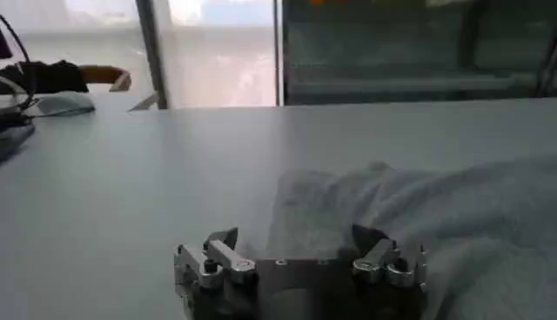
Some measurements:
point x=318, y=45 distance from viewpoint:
138.1 cm
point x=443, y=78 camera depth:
114.7 cm
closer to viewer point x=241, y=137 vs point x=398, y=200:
point x=398, y=200
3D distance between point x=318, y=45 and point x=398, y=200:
126.7 cm
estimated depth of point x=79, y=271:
21.0 cm
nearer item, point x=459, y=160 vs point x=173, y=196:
point x=173, y=196
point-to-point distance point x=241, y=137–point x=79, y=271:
27.6 cm
